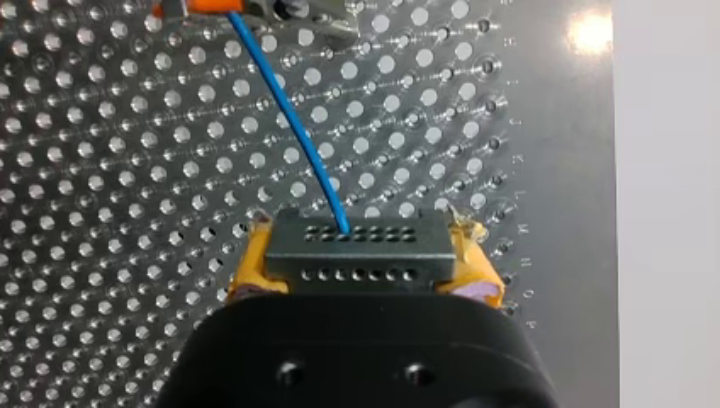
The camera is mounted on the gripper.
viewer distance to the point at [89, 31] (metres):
0.284
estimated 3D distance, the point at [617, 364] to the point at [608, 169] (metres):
0.132
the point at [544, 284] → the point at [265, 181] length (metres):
0.186
